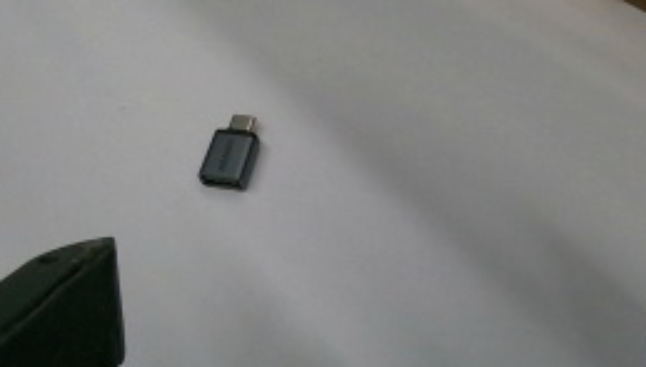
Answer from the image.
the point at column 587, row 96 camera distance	18 cm
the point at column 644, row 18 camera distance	20 cm
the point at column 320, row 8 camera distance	22 cm
